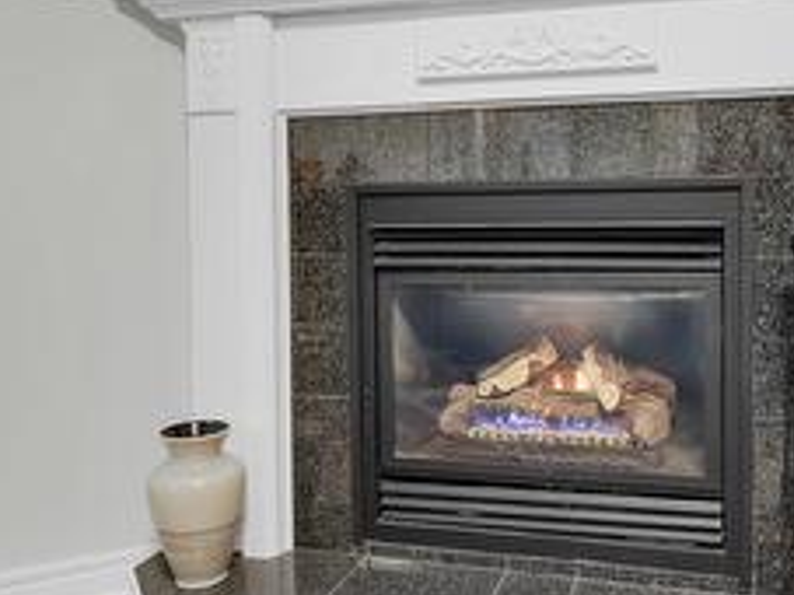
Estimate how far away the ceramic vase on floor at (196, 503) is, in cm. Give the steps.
Opposite edges: (196, 417), (196, 589)
Physical size: about 36.8 cm
Apparent size = 589 - 417 = 172 px
Focal length: about 830 px
Depth = focal length * physical size / apparent size = 830 * 36.8 / 172 = 177.6 cm
